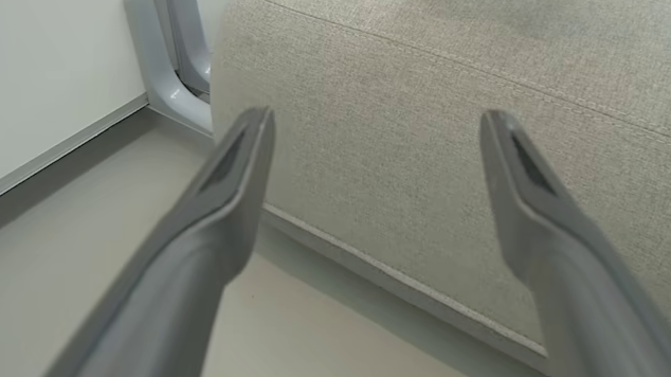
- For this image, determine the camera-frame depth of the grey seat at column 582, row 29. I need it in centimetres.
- 34.8 centimetres
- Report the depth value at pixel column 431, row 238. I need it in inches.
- 16.6 inches
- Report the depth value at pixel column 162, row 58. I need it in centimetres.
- 70.8 centimetres
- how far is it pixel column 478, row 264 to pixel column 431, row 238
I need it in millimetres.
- 42 millimetres
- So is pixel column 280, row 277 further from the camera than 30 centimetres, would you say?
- yep
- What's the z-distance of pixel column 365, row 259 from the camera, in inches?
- 19.5 inches
